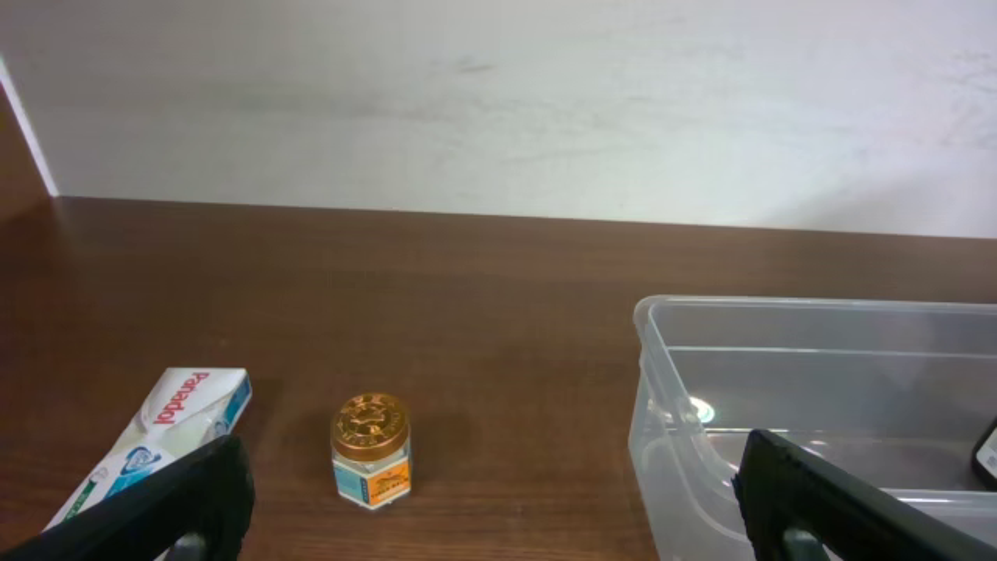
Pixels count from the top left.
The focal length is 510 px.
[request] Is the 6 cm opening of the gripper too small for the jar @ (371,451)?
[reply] No.
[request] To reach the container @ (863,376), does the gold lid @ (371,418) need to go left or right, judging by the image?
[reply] Right.
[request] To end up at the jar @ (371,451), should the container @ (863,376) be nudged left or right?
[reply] Left.
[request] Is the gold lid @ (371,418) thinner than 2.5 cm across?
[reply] No.
